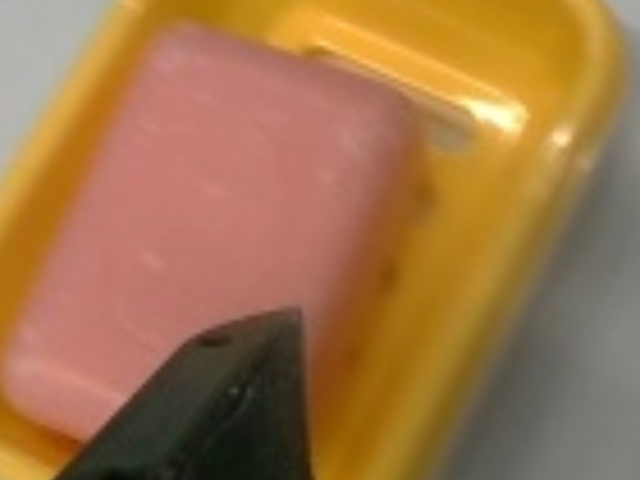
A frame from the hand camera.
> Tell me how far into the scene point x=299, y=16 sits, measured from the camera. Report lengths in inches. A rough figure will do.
Around 9 inches.
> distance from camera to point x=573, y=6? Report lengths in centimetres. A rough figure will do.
Roughly 18 centimetres.
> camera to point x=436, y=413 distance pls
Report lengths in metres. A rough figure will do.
About 0.16 metres from the camera.
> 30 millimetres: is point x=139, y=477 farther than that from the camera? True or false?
true
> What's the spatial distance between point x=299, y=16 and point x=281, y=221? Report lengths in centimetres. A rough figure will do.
That's roughly 6 centimetres.
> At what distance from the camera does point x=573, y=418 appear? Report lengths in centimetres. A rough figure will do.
Point x=573, y=418 sits about 19 centimetres away.
